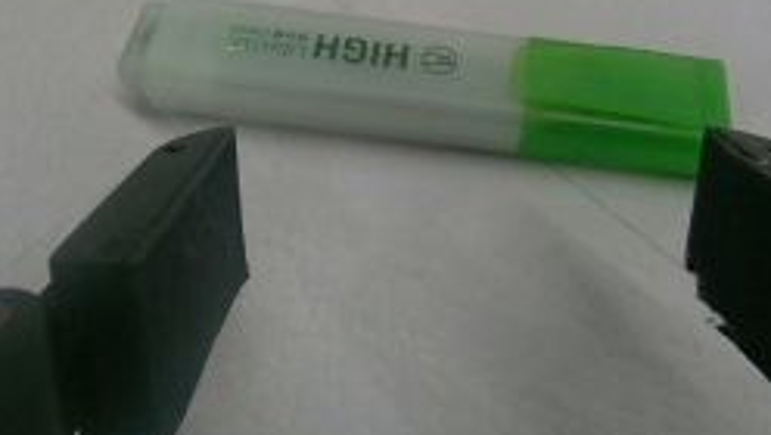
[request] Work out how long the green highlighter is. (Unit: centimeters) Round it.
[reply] 12 cm or so.
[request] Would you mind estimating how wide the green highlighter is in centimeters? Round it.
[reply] Roughly 2 cm.
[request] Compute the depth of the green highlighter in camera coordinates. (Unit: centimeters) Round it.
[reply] Maybe 13 cm.
